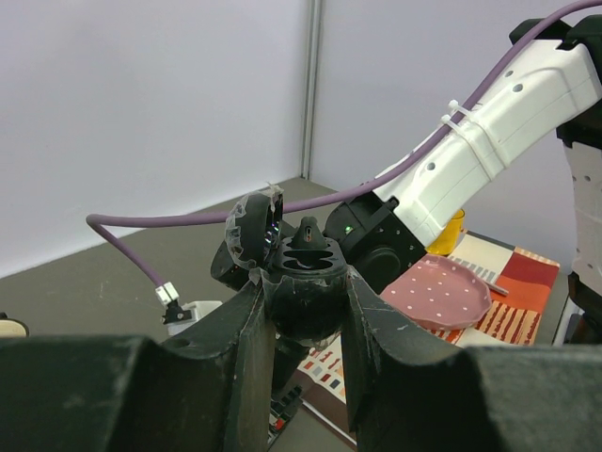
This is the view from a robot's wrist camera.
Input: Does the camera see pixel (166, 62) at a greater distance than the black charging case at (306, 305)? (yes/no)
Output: yes
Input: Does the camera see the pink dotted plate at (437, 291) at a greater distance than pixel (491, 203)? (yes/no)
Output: no
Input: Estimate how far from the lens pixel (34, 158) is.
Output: 59 centimetres
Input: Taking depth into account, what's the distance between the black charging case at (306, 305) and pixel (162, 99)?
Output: 73 centimetres
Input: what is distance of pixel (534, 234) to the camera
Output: 77 centimetres
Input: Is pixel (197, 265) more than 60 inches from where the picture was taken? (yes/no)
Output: no
